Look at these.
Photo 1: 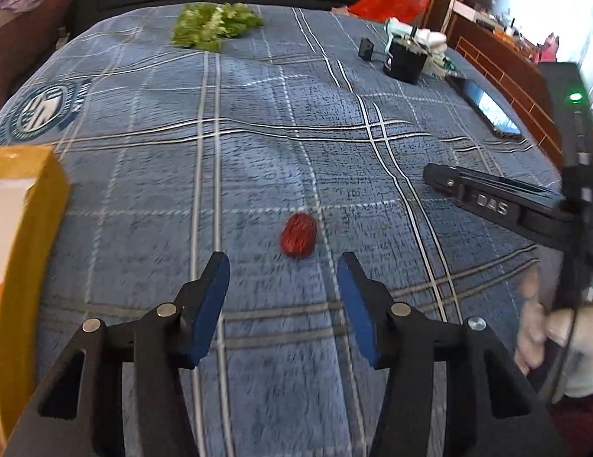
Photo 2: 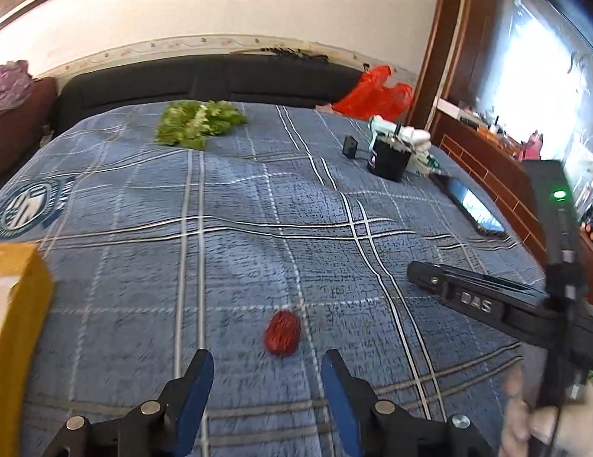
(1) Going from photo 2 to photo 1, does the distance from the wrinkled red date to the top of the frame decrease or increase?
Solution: decrease
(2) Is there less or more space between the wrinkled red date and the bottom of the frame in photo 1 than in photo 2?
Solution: more
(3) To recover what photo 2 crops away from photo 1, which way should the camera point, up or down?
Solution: down
